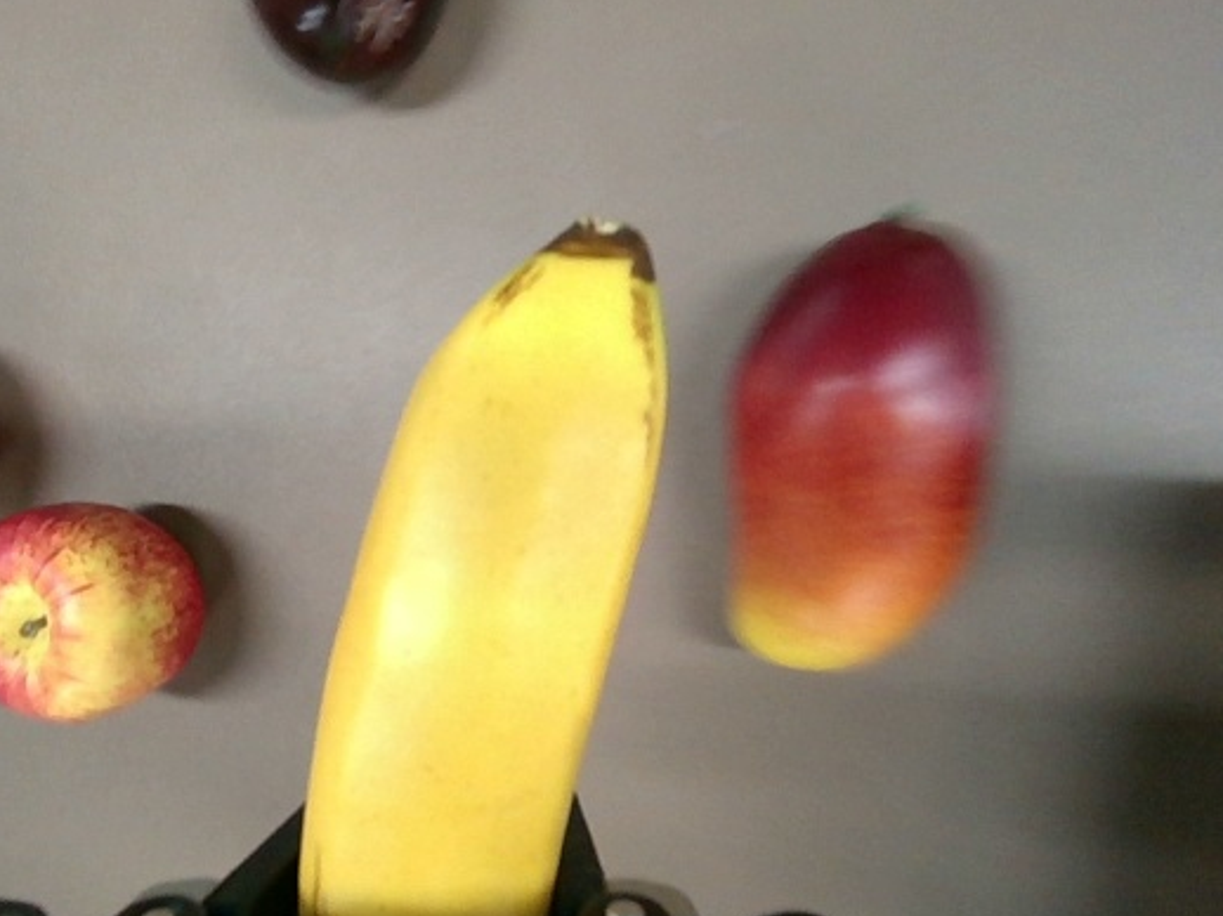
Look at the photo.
> Estimate the physical length of the mango-like fruit from the picture.
[A] 77 millimeters
[B] 115 millimeters
B
> When you look at this photo, can you tell me which of the two, the banana or the mango-like fruit, is positioned farther away from the camera that took it?
[A] the banana
[B] the mango-like fruit
B
> Looking at the mango-like fruit, how wide is it?
[A] 100 millimeters
[B] 27 millimeters
[C] 41 millimeters
[D] 64 millimeters
D
> camera to the apple distance pls
[A] 78 millimeters
[B] 282 millimeters
[C] 41 millimeters
[D] 148 millimeters
B
